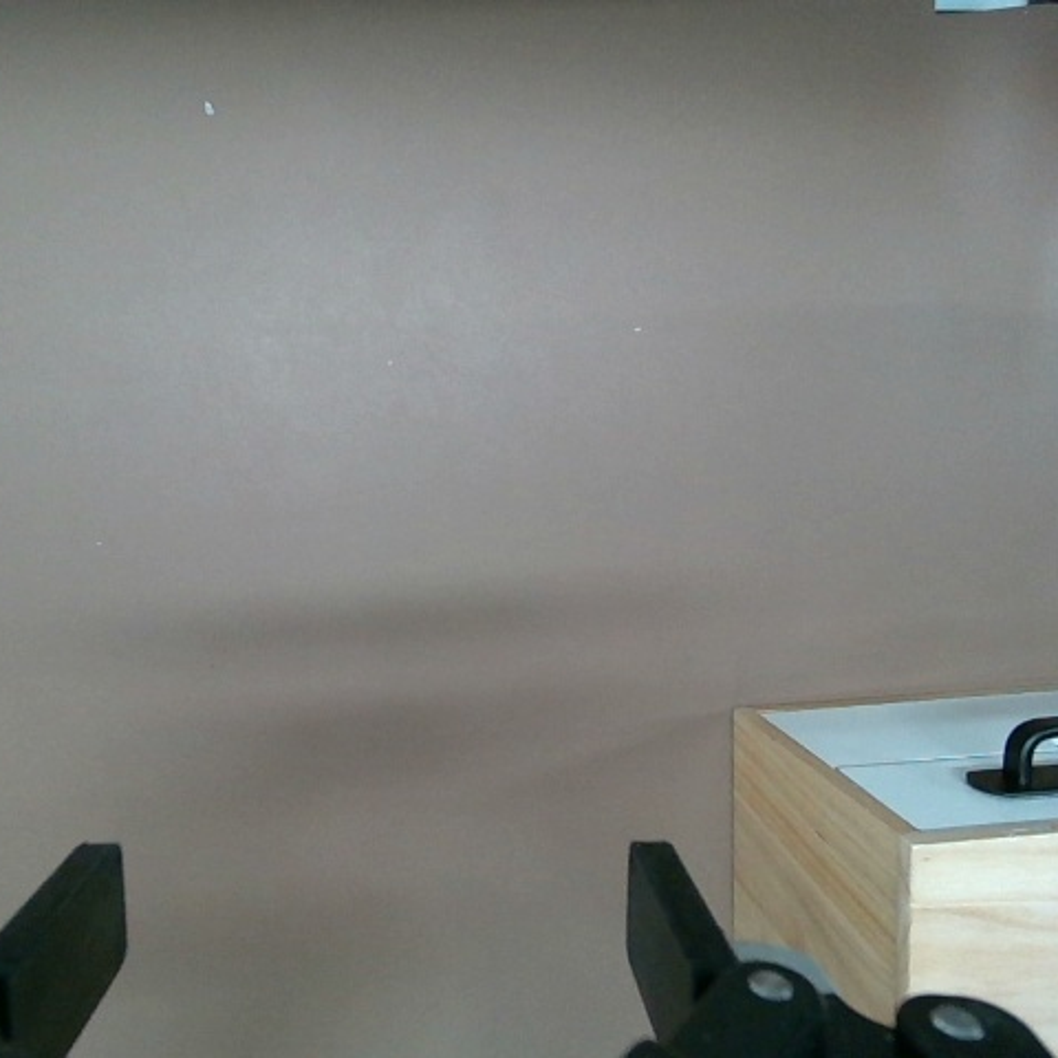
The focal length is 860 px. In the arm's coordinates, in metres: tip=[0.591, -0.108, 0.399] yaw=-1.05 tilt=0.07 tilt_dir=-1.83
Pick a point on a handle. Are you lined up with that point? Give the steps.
Handle: at (1015, 781)
Spot straight below the gripper: (385, 548)
Gap right in the image ≈ 0.320 m
Gap up in the image ≈ -0.105 m
Image right, in the arm's axes = (cos(yaw), sin(yaw)) = (cos(-1.05), sin(-1.05)) = (0.498, -0.867)
Image up, in the arm's axes = (-sin(yaw), cos(yaw)) = (0.867, 0.498)
Move = gap right * image right + gap up * image up = 0.320 * (0.498, -0.867) + (-0.105) * (0.867, 0.498) = (0.068, -0.330) m
Goal = tip + move = (0.591, -0.108) + (0.068, -0.330) = (0.659, -0.438) m
Distance to move = sqrt(0.068^2 + (-0.330)^2) = 0.337 m
Lined up (within 0.02 m)? 0.337 >= 0.02, so no
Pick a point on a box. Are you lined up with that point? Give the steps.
Box: at (918, 880)
Spot straight below the gripper: (385, 548)
Gap right in the image ≈ 0.243 m
Gap up in the image ≈ -0.131 m
Image right, in the arm's axes = (cos(yaw), sin(yaw)) = (cos(-1.05), sin(-1.05)) = (0.498, -0.867)
Image up, in the arm's axes = (-sin(yaw), cos(yaw)) = (0.867, 0.498)
Move = gap right * image right + gap up * image up = 0.243 * (0.498, -0.867) + (-0.131) * (0.867, 0.498) = (0.007, -0.276) m
Goal = tip + move = (0.591, -0.108) + (0.007, -0.276) = (0.598, -0.384) m
Distance to move = sqrt(0.007^2 + (-0.276)^2) = 0.276 m
Lined up (within 0.02 m)? 0.276 >= 0.02, so no
